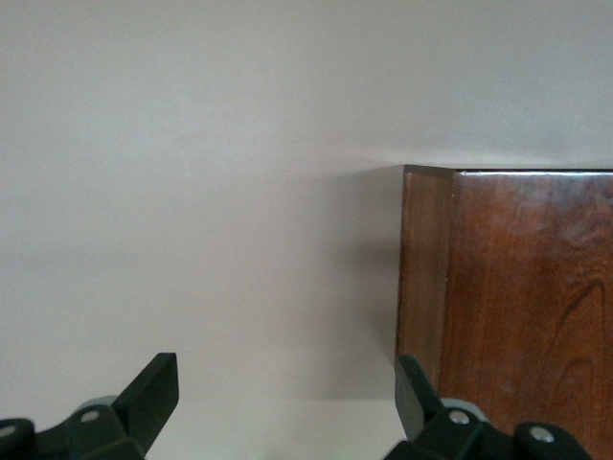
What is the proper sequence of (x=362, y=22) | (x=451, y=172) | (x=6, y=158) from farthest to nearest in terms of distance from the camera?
1. (x=6, y=158)
2. (x=362, y=22)
3. (x=451, y=172)

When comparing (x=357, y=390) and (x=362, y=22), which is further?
(x=357, y=390)

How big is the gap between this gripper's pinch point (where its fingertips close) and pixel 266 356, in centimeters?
50.1

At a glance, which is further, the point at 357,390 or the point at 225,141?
the point at 357,390

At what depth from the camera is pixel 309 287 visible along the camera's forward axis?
61.3 cm

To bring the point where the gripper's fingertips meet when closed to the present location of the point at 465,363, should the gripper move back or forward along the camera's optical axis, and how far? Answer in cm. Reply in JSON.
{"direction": "forward", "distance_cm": 23.8}

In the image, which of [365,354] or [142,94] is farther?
[365,354]

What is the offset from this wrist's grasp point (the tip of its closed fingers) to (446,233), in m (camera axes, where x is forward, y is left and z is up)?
(0.220, -0.153, 0.063)

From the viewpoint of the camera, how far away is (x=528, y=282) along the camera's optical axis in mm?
383

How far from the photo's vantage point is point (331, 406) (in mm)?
658

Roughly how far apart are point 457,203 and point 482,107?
0.268 meters

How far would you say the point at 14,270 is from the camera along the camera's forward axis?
614mm

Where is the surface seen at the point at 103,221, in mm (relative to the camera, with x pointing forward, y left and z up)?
(595, 332, 20)

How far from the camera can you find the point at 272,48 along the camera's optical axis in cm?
54.0

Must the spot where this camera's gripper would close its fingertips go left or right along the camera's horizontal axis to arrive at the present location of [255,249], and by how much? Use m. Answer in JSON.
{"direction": "left", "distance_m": 0.077}

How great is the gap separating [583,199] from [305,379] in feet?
1.609

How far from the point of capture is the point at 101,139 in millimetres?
569

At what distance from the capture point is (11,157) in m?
0.576

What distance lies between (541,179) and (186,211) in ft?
1.582

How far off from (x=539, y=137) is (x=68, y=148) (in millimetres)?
726

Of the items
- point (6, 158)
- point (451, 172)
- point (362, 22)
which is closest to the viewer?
point (451, 172)

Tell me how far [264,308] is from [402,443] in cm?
54.7

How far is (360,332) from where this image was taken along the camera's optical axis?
0.628 meters

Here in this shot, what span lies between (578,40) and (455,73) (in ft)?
0.589

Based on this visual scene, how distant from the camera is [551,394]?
0.408 m

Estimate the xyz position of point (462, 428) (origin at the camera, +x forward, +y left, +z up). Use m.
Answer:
(0.100, -0.041, -0.053)

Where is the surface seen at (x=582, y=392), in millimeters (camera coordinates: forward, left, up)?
(407, -302, -175)
